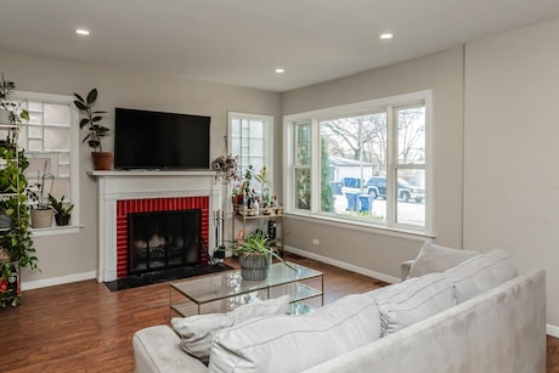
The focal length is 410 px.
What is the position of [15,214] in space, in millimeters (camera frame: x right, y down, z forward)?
(-2537, 270, 3914)

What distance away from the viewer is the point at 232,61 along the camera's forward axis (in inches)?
183

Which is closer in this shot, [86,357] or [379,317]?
[379,317]

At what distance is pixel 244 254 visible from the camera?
3.32 m

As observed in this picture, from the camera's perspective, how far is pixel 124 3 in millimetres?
3041

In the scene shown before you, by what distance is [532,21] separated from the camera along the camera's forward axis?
3.42 metres

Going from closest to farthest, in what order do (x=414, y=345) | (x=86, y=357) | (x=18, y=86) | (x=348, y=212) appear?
(x=414, y=345) → (x=86, y=357) → (x=18, y=86) → (x=348, y=212)

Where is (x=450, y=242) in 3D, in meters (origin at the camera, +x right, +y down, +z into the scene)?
(1.74, 0.57, 4.24)

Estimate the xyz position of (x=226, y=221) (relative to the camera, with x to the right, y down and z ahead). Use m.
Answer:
(-0.77, 0.52, 5.99)

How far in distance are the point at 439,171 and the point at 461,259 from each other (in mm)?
1569

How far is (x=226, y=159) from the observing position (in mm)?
5806

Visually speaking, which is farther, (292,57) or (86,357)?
(292,57)

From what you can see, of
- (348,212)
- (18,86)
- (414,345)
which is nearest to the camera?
(414,345)

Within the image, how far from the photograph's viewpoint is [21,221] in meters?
3.91

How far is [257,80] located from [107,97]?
6.33ft

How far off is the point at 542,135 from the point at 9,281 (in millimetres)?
4927

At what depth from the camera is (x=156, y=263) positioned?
5194 millimetres

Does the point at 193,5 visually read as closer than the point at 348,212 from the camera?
Yes

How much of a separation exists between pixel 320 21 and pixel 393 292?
2362 mm

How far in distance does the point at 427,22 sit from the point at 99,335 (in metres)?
3.69

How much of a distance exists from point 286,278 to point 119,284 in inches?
89.2

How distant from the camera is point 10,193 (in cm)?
395

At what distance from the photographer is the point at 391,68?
480 cm
